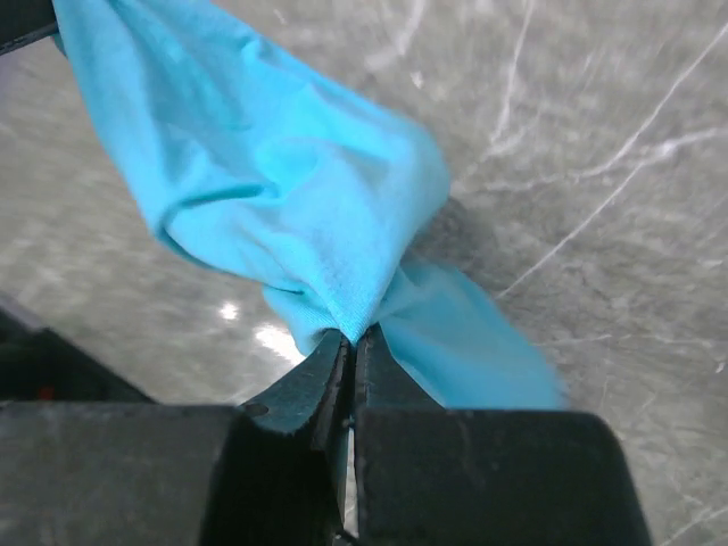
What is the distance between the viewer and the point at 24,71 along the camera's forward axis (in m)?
0.57

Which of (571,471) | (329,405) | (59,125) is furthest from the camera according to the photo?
(59,125)

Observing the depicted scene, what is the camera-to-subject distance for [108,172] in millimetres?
517

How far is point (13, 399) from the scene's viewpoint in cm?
45.8

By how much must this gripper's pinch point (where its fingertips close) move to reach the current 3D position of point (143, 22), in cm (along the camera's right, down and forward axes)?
(-13.8, -17.3, 12.6)

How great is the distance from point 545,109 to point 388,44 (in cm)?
17.0

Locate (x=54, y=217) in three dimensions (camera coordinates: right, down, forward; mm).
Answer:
(-381, -63, 528)

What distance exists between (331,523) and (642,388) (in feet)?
1.22

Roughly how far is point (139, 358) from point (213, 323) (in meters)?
0.10

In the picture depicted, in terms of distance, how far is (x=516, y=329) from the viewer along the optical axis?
1.285ft

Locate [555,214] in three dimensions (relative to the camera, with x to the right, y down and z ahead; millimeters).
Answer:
(163, -50, 397)

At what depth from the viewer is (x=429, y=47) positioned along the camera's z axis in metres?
0.44

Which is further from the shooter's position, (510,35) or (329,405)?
(510,35)

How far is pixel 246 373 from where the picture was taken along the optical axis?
1.470 ft

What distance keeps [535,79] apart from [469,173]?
0.352 feet

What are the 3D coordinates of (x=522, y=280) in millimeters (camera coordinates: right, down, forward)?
(133, 8, 397)

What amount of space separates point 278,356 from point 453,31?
0.36 metres

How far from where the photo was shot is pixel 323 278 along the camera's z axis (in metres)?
0.15

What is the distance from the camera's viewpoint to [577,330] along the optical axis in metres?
0.38

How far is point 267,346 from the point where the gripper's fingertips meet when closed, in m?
0.32

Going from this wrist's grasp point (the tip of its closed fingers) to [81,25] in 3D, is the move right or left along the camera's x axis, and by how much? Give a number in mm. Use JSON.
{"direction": "left", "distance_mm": 164}

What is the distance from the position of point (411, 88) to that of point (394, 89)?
0.057ft

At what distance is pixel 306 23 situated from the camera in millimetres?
478

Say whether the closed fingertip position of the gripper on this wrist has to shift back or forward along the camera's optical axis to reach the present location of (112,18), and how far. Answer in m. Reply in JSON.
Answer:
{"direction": "forward", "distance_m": 0.113}

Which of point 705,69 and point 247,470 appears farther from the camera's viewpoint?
point 705,69

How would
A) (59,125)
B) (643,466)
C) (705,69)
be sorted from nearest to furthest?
1. (643,466)
2. (705,69)
3. (59,125)

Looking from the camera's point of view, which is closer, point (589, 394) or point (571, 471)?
point (571, 471)
